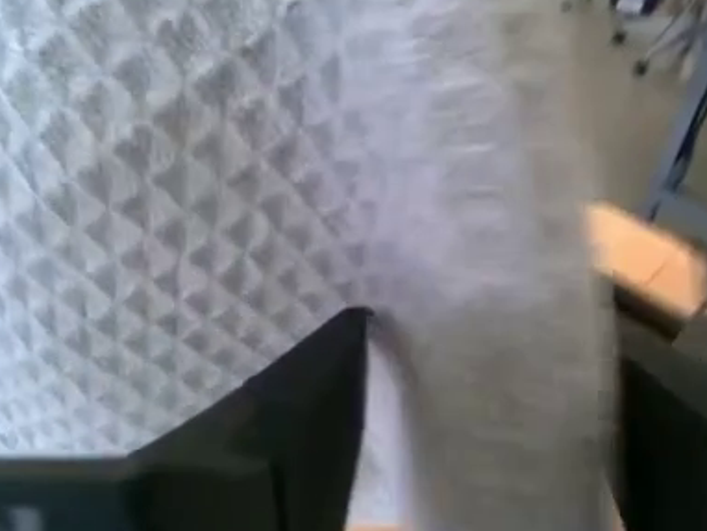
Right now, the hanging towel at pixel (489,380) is 0.02 metres from the gripper tips.
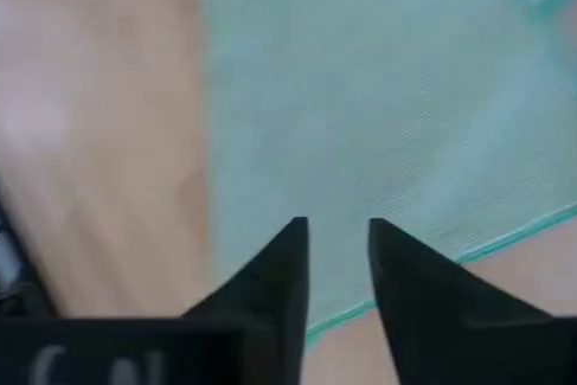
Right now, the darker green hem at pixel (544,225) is 0.16 metres from the gripper tips.
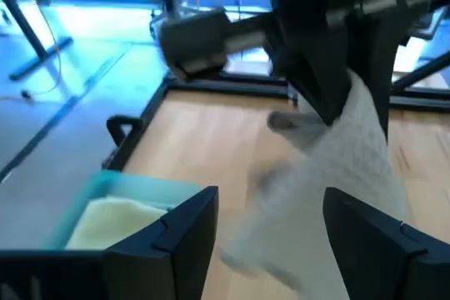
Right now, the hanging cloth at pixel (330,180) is 0.05 metres from the gripper tips.
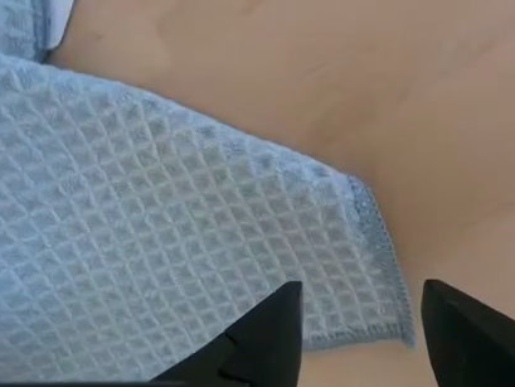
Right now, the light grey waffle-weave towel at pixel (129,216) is 0.08 metres from the gripper tips.
